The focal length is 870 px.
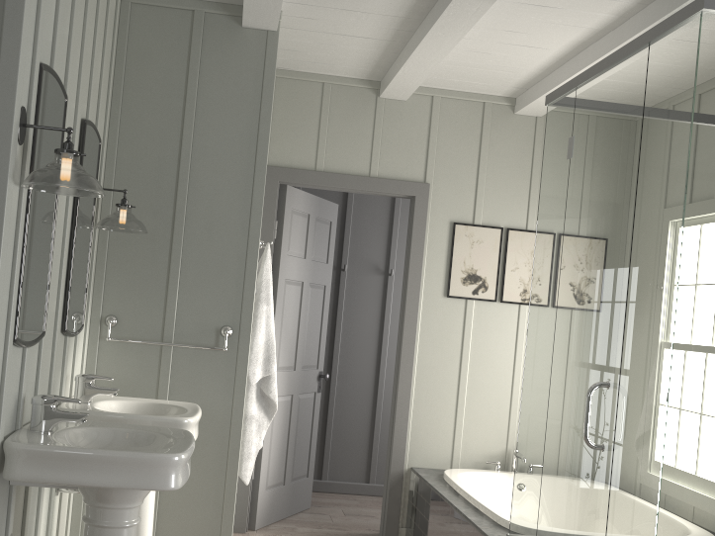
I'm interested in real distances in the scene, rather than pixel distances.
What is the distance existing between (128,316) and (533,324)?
187 cm

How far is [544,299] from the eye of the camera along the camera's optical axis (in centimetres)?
355

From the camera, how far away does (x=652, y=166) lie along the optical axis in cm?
276

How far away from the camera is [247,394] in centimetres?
430

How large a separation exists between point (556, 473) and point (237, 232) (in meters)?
1.86

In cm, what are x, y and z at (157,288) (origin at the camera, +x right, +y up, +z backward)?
(-95, -10, -412)

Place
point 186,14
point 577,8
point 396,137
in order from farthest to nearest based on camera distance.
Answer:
point 396,137 → point 186,14 → point 577,8

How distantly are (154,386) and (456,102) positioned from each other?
2594 mm

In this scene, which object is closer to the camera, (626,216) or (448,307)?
(626,216)

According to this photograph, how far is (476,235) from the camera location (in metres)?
5.41

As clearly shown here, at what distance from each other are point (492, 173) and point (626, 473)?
301 cm

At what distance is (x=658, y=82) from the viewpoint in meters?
2.78

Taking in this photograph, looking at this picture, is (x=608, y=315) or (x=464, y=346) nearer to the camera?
(x=608, y=315)

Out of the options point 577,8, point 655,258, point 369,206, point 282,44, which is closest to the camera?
point 655,258

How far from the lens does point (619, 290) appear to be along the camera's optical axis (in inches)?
114

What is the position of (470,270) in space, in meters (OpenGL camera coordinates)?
(0.69, -0.02, -5.39)

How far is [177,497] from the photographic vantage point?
13.4 ft

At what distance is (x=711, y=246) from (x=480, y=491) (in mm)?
2899

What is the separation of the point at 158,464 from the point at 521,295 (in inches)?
132

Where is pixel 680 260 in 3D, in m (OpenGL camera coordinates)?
(0.92, 0.02, -2.53)

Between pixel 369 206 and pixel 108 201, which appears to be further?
pixel 369 206

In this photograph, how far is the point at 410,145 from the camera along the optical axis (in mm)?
5384

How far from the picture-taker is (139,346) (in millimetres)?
4097
